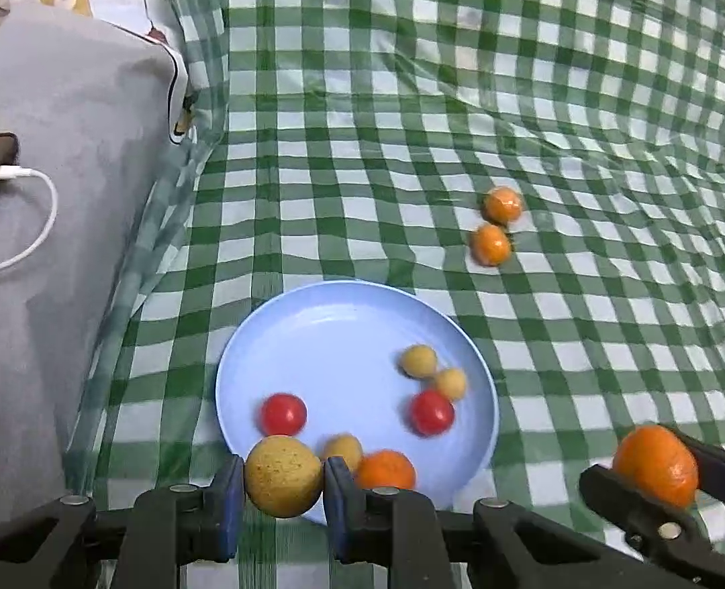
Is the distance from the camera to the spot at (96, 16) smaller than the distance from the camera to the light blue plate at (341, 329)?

no

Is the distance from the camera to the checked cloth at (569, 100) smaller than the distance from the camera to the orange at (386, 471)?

no

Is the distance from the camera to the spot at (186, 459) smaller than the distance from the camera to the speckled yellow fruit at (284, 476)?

no

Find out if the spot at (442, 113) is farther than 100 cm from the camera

no

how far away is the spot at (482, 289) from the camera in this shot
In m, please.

0.460 m

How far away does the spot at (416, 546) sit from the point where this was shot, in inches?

3.0 in

